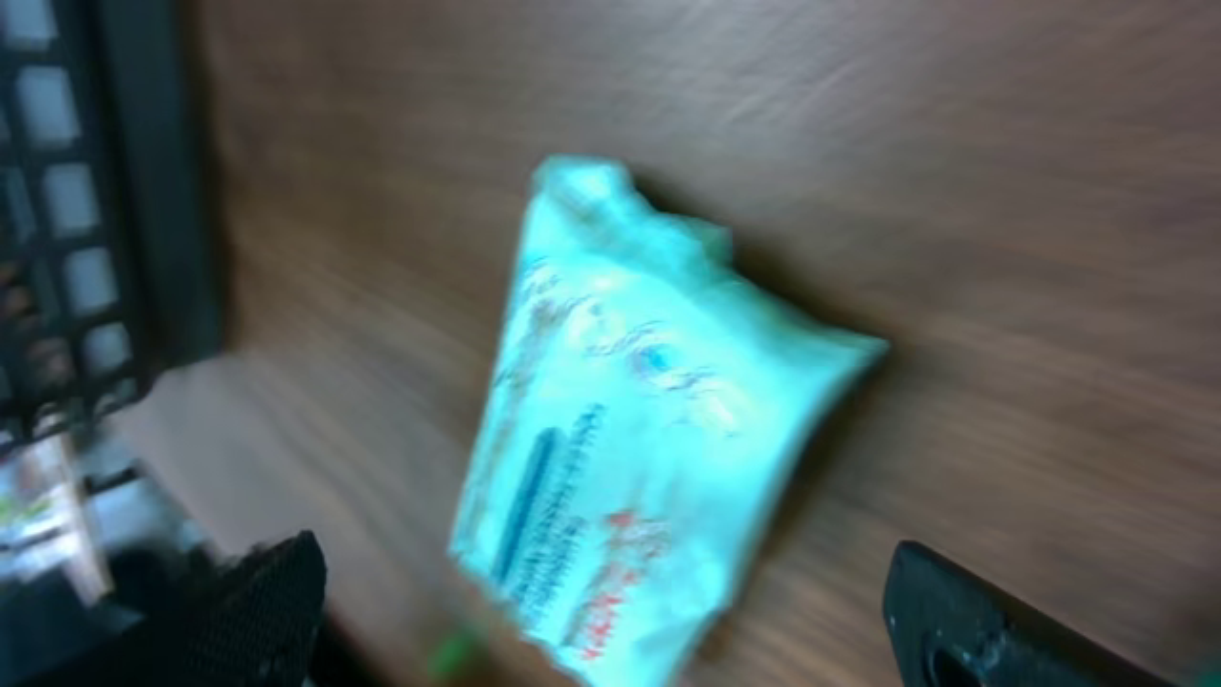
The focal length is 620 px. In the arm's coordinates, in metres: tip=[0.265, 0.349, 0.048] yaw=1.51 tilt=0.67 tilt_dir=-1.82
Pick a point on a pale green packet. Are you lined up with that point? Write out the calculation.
Pale green packet: pixel (672, 380)
Where the gripper would land if lowered vertically: (716, 475)
Error right in the picture ≈ -0.010 m
Error up in the picture ≈ 0.017 m
Picture right, in the arm's axes = (cos(yaw), sin(yaw)) = (cos(1.51), sin(1.51)) = (0.061, 0.998)
Picture up, in the arm's axes = (-sin(yaw), cos(yaw)) = (-0.998, 0.061)
Move = error right × picture right + error up × picture up = -0.010 × (0.061, 0.998) + 0.017 × (-0.998, 0.061) = (-0.018, -0.009) m
New position = tip + move = (0.265, 0.349) + (-0.018, -0.009) = (0.247, 0.340) m
Distance to move = √((-0.018)² + (-0.009)²) = 0.02012 m
Lined up (within 0.02 m)? 0.02012 ≥ 0.02, so no
